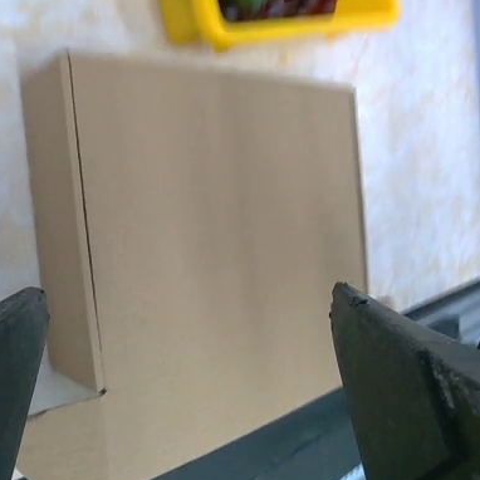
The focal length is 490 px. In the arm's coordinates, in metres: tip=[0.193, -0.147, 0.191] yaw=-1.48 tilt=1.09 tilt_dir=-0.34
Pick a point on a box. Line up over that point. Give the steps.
Box: at (197, 189)
Spot straight below the gripper: (2, 284)
Gap right in the picture ≈ 0.098 m
Gap up in the picture ≈ 0.057 m
Picture right, in the arm's axes = (cos(yaw), sin(yaw)) = (cos(-1.48), sin(-1.48)) = (0.091, -0.996)
Picture up, in the arm's axes = (-sin(yaw), cos(yaw)) = (0.996, 0.091)
Move = gap right × picture right + gap up × picture up = 0.098 × (0.091, -0.996) + 0.057 × (0.996, 0.091) = (0.066, -0.092) m
Goal = tip + move = (0.193, -0.147) + (0.066, -0.092) = (0.259, -0.239) m
Length of the move = √(0.066² + (-0.092)²) = 0.113 m
Lined up already (within 0.02 m)? 0.113 ≥ 0.02, so no
